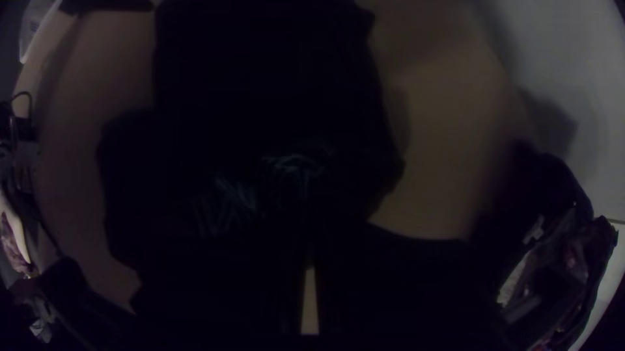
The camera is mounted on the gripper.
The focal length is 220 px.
<question>At what distance from the camera does the spot at pixel (393, 164) appear?</question>
<answer>~21.4 cm</answer>
<question>How far away from the viewer does the spot at pixel (463, 204) sit?</question>
<answer>~24.7 cm</answer>
<question>Along the camera's viewing axis, how much farther is the spot at pixel (489, 205) than the spot at pixel (312, 321)?</question>
<answer>~4.5 cm</answer>
<question>distance from camera to the spot at pixel (394, 105)?</question>
<answer>~23.1 cm</answer>
<question>What is the distance between the camera and the spot at pixel (375, 207)?</question>
<answer>~20.6 cm</answer>
